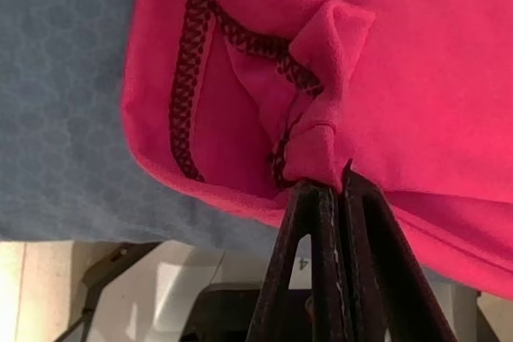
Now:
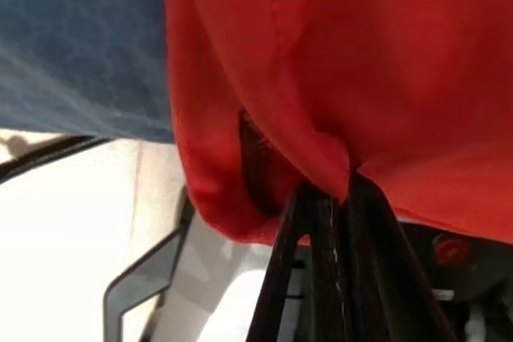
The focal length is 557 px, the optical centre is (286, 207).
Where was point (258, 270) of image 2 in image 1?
out of view
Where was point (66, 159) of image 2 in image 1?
out of view
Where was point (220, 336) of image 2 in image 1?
out of view
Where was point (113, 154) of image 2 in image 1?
out of view
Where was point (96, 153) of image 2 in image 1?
out of view
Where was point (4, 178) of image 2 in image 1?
out of view
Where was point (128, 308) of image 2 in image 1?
out of view
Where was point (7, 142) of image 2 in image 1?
out of view
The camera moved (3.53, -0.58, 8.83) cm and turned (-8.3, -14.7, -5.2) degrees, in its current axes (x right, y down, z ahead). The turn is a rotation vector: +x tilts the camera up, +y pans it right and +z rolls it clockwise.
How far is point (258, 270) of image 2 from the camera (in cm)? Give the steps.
In image 1: out of view, so can't triangulate
Depth by eye ≈ 46.8 cm
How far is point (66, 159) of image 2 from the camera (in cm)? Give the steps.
In image 1: out of view, so can't triangulate
Depth by eye ≈ 66.9 cm
